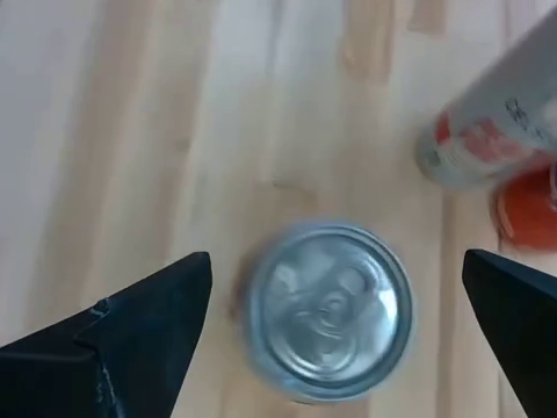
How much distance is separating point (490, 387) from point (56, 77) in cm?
34.7

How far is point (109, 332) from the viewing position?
6.5 cm

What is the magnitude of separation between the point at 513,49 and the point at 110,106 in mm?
235

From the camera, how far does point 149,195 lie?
0.242m

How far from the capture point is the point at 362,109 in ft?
0.878

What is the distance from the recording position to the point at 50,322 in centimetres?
22.3

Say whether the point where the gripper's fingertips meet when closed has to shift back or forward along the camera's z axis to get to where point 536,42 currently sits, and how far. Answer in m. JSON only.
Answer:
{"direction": "forward", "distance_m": 0.042}

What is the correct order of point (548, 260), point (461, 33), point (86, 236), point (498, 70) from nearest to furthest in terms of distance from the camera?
point (498, 70) → point (86, 236) → point (548, 260) → point (461, 33)

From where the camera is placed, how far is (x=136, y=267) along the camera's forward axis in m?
0.233

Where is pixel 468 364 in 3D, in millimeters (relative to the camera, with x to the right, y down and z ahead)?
(125, 102, 237)

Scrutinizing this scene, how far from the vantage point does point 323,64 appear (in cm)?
27.2

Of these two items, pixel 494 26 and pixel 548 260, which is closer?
pixel 548 260

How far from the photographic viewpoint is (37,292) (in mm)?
226

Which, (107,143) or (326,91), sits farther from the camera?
(326,91)

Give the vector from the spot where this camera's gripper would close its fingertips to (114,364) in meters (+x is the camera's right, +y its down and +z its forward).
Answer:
(-0.047, 0.008, -0.043)

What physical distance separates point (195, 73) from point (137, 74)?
1.48 inches

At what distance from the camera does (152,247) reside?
23.6 cm

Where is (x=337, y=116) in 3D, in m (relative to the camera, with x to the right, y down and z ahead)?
(0.042, -0.065, 0.265)

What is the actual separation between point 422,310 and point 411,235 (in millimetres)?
50

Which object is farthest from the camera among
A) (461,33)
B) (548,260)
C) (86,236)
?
(461,33)

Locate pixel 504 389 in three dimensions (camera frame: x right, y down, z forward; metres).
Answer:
(0.149, 0.119, 0.235)

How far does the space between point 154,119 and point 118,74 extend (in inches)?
1.54

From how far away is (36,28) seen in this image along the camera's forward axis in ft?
0.847

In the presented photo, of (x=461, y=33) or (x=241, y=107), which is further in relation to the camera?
(x=461, y=33)

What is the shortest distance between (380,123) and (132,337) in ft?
0.774

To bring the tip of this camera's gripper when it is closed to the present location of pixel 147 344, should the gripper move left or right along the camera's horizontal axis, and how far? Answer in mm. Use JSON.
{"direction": "left", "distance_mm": 45}

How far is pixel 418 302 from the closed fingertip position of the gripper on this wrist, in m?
0.159
